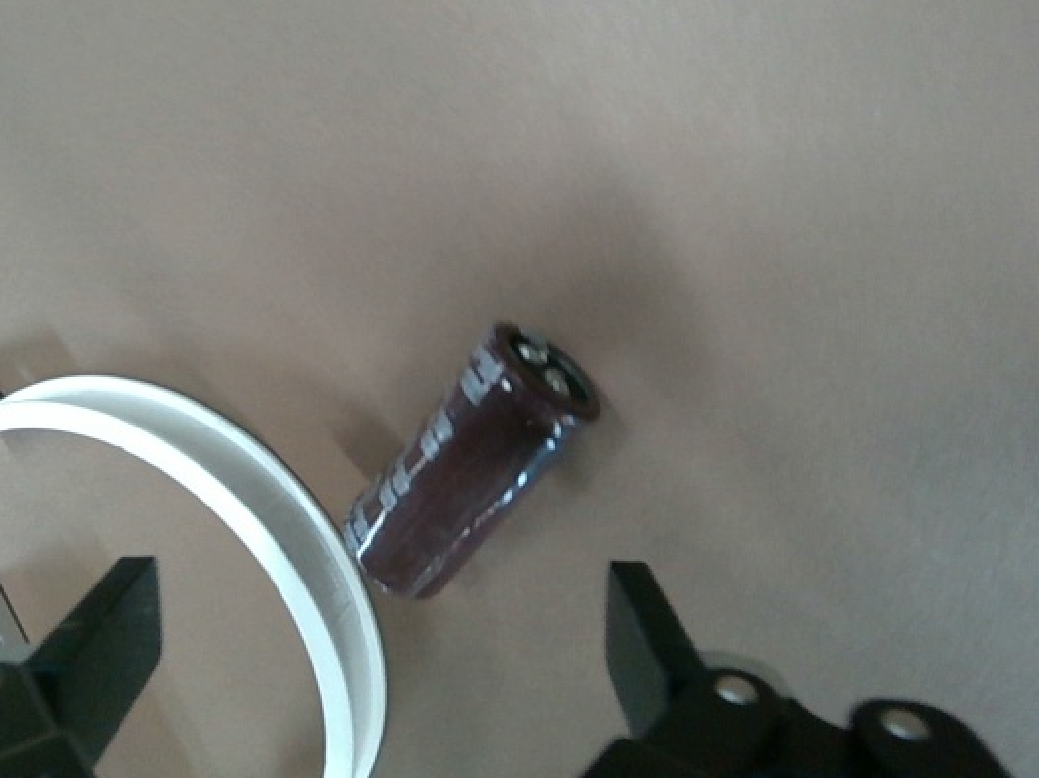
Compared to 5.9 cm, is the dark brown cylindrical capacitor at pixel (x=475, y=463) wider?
no

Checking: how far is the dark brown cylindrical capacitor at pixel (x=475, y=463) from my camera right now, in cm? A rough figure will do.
16

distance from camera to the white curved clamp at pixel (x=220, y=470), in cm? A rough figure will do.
19

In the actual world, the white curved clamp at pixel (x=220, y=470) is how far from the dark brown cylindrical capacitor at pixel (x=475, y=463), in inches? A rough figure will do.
3

